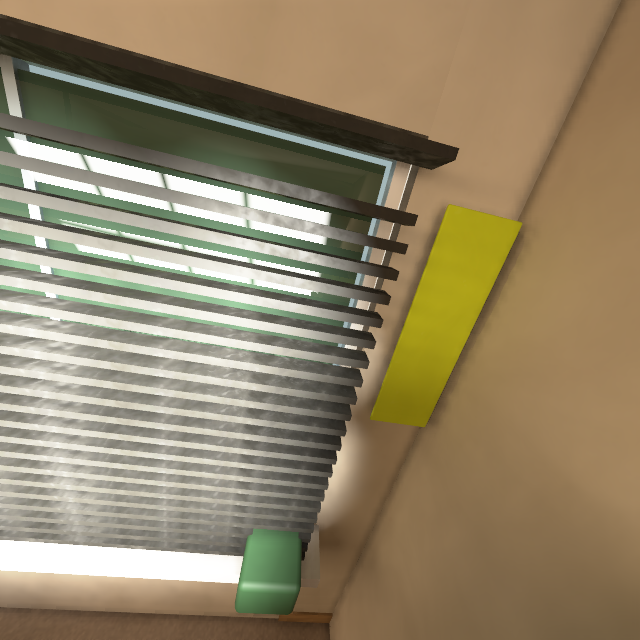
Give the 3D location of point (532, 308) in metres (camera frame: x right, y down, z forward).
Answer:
(0.487, -0.026, 0.566)

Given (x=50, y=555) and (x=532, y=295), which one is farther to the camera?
(x=50, y=555)

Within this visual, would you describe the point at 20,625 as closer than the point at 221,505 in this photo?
No

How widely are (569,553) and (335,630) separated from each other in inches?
63.32

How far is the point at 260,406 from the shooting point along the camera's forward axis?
2.200 feet

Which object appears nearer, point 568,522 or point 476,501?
point 568,522

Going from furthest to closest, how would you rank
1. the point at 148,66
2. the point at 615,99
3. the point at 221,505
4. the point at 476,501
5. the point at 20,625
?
the point at 20,625 → the point at 221,505 → the point at 476,501 → the point at 615,99 → the point at 148,66

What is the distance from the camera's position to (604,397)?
0.413 m

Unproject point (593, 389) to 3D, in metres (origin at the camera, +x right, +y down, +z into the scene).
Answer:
(0.476, 0.121, 0.430)

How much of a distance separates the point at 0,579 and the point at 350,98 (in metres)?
2.402

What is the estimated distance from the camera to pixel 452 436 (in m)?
0.740

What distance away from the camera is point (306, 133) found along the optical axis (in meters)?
0.521

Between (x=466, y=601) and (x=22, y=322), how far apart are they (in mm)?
1246

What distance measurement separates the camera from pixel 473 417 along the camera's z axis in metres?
0.676

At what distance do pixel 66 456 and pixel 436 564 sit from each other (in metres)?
1.114

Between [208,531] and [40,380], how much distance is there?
71.0 cm

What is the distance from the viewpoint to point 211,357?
60.8 centimetres

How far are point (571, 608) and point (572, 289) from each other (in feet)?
1.802

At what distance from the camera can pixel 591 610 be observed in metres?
0.383

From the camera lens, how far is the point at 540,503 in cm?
47.8

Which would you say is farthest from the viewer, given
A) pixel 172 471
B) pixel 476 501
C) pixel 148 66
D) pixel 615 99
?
pixel 172 471

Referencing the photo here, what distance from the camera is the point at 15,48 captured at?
431mm

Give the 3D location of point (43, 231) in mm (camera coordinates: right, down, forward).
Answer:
(-547, -175, 488)
